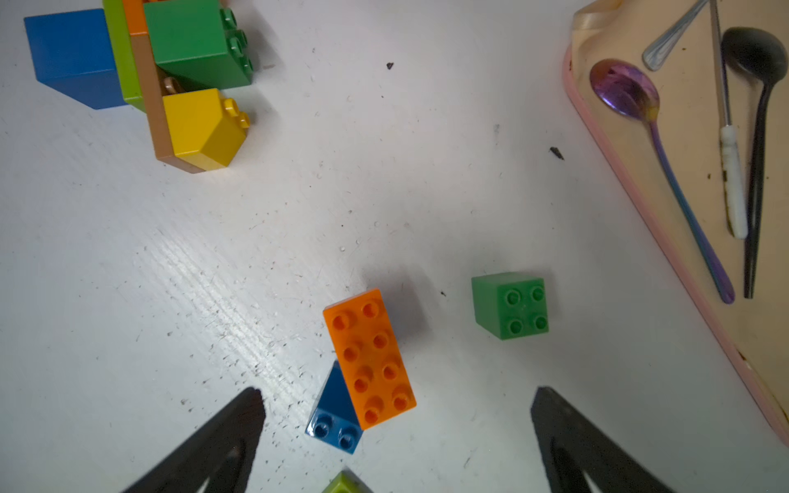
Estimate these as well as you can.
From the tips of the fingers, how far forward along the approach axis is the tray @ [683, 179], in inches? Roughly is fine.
roughly 6 in
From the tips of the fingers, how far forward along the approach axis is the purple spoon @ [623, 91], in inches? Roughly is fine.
roughly 7 in
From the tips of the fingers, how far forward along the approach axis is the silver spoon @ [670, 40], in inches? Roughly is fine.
roughly 8 in
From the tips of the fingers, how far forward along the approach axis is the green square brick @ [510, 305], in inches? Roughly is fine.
roughly 3 in
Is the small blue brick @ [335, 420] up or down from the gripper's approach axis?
down
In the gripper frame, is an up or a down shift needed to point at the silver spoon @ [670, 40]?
up
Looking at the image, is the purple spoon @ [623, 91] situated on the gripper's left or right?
right
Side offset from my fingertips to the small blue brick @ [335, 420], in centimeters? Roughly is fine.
left by 4 cm
